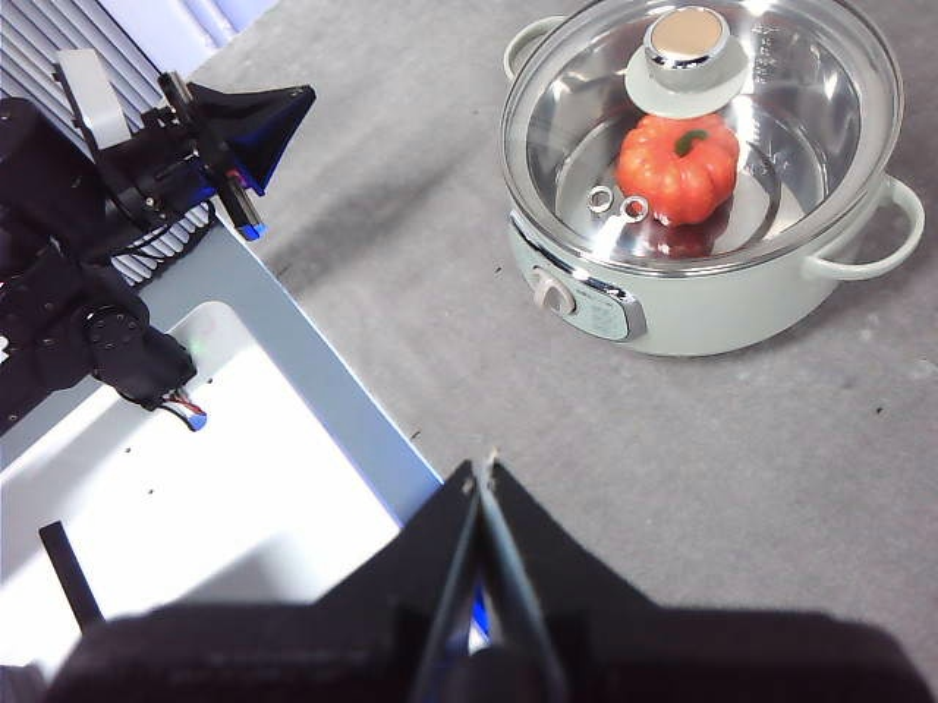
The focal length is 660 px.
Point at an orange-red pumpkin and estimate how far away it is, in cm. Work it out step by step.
Location: (679, 163)
Opposite edges: (613, 172), (736, 172)
Span in pixels = 736 - 613 = 123 px
Physical span ≈ 8.2 cm
Distance = focal length * physical span / span in pixels = 660 * 8.2 / 123 = 44.0 cm
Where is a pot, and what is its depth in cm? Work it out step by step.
Location: (732, 293)
Opposite edges: (504, 178), (897, 178)
Span in pixels = 897 - 504 = 393 px
Physical span ≈ 23.0 cm
Distance = focal length * physical span / span in pixels = 660 * 23.0 / 393 = 38.6 cm
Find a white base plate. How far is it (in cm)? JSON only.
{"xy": [176, 482], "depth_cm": 56.0}
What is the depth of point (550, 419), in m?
0.502
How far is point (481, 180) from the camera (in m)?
0.611
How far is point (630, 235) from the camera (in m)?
0.471
